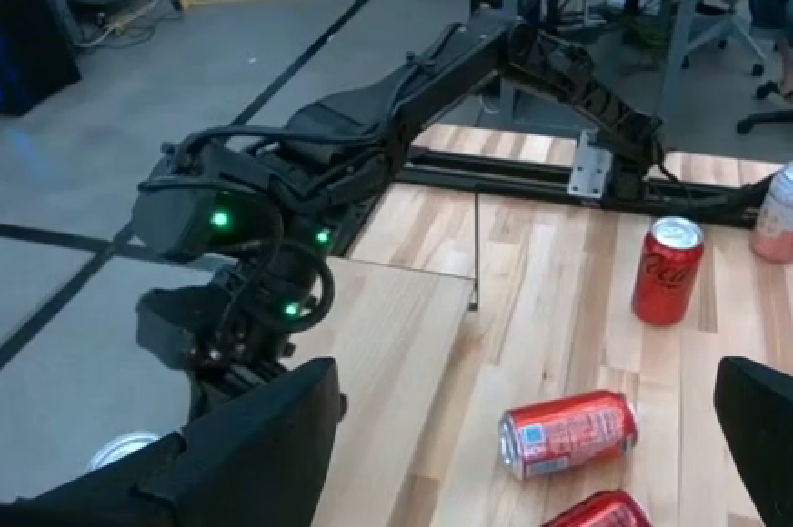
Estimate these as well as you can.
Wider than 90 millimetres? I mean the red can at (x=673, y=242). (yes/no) No
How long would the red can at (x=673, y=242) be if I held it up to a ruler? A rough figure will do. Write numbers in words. One hundred twenty-six millimetres
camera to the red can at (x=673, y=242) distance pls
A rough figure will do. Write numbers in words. Six hundred forty millimetres
